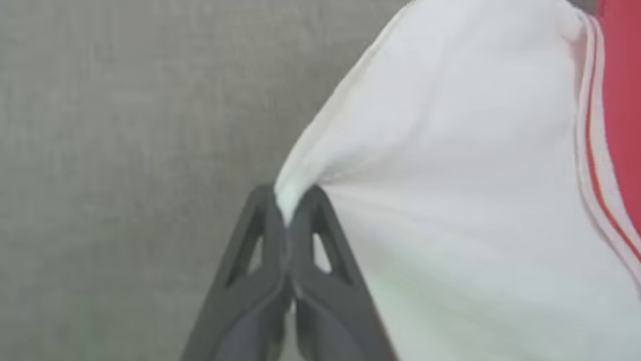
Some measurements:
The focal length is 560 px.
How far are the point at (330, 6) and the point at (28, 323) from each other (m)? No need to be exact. Best guess: 0.21 metres.
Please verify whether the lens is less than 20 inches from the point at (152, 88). yes
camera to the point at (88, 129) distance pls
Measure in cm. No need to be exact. It's 25 centimetres away.
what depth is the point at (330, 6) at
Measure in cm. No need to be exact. 30 centimetres.
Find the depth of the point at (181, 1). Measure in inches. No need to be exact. About 12 inches.
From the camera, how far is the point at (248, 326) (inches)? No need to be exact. Maybe 3 inches.
